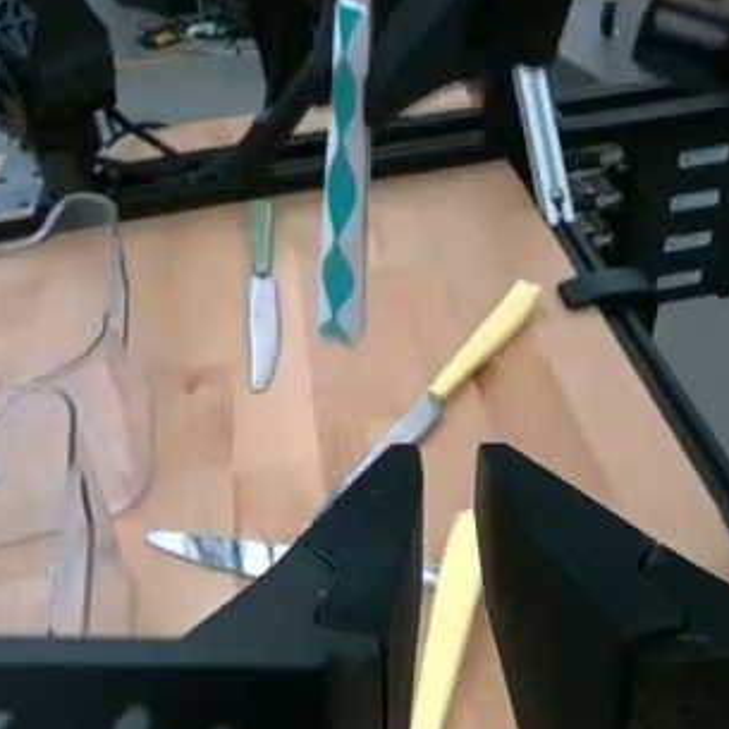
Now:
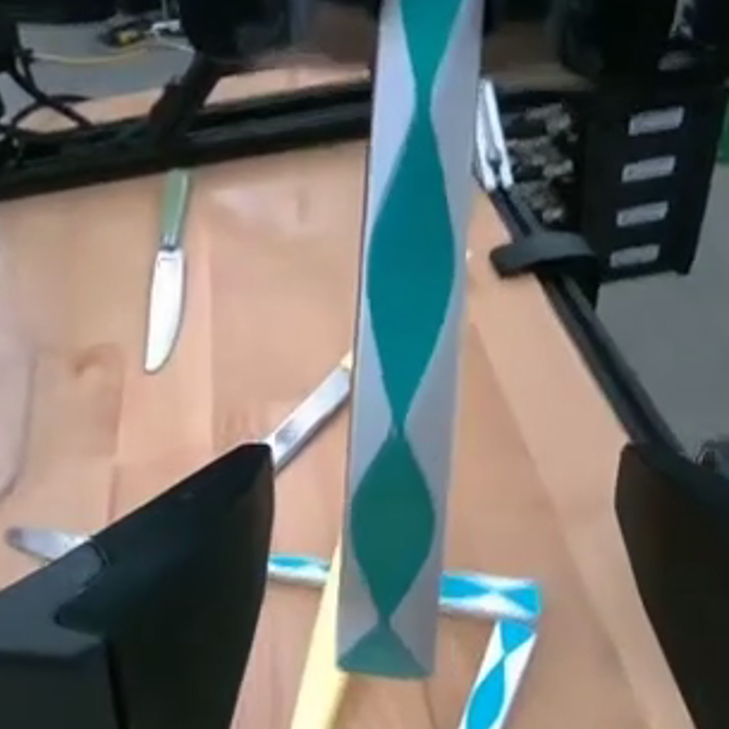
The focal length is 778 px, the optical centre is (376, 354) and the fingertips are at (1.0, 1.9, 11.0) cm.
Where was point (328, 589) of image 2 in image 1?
[440, 590]
